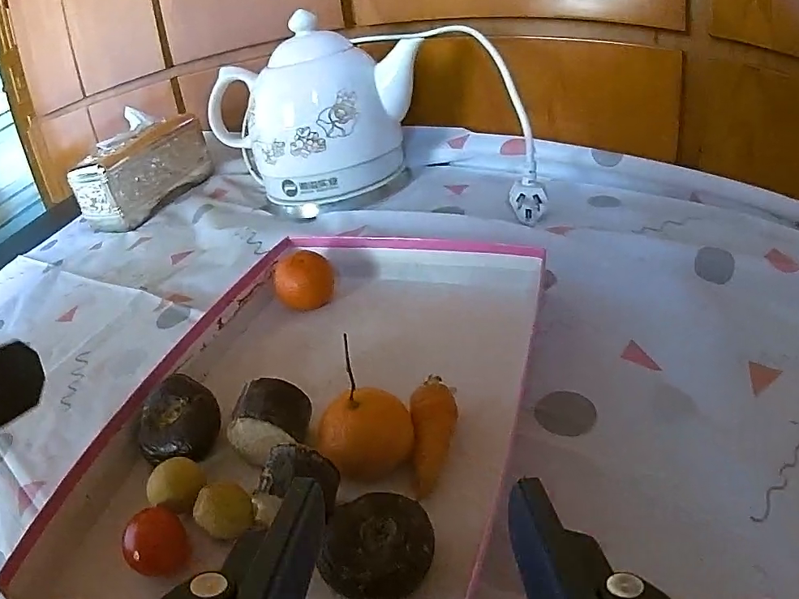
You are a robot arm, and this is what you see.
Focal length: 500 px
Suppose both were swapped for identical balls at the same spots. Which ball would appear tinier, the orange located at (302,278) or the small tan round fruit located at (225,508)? the orange
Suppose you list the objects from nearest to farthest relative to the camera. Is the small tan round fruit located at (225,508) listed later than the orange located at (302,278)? no
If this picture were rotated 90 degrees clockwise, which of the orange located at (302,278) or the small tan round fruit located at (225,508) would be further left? the small tan round fruit
